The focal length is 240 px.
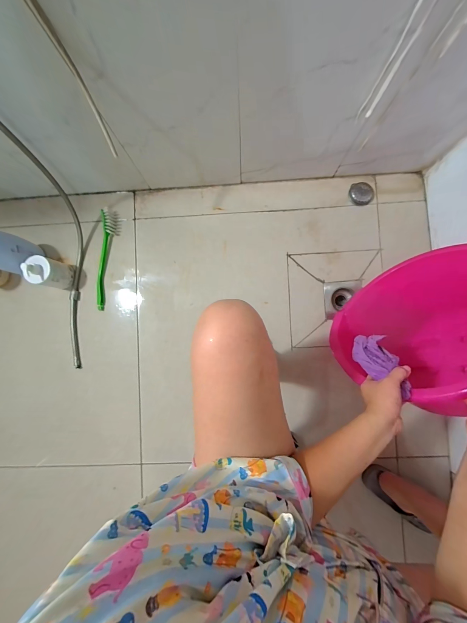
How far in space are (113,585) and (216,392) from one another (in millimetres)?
176

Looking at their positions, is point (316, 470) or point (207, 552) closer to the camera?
point (207, 552)

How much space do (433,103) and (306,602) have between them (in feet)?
2.798

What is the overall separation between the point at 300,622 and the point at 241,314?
26.7cm

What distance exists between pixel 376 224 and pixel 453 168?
0.225 metres

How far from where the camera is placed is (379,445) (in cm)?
37.9

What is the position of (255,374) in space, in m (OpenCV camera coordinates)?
(0.029, 0.081, 0.312)

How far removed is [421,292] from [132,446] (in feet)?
4.191

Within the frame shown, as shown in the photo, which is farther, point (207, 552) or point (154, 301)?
point (154, 301)

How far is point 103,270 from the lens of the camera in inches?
31.75

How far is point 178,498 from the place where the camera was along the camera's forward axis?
0.246 m

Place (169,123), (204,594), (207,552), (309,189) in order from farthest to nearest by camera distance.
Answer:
(309,189) > (169,123) > (207,552) > (204,594)

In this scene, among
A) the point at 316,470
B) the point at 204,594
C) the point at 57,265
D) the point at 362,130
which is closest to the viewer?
the point at 204,594

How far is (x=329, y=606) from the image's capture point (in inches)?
8.09

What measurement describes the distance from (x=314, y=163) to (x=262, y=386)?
731mm

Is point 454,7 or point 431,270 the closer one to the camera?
point 454,7

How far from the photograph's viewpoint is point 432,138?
0.649 m

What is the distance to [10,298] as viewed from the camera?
794mm

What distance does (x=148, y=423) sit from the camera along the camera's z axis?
0.804 meters

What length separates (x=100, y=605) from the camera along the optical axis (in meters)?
0.145

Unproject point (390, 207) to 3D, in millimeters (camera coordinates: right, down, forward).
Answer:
(524, -347, 809)

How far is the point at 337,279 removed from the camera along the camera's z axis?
80.2cm

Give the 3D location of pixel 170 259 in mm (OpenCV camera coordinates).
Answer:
(-211, -173, 810)
